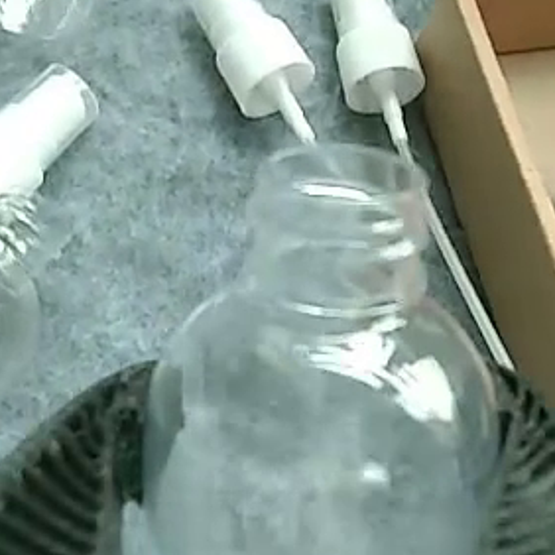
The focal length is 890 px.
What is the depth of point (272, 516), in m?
0.104
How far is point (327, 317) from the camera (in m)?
0.109
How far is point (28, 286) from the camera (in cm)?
21.8
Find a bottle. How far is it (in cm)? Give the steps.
Position in the image: (319, 455)
Endpoints: (146, 416), (493, 420)
Apparent span = √((493 - 146)² + (420 - 416)²) = 347 px
True span ≈ 4.3 cm
Distance = focal length × true span / apparent span = 890 × 4.3 / 347 = 11.0 cm
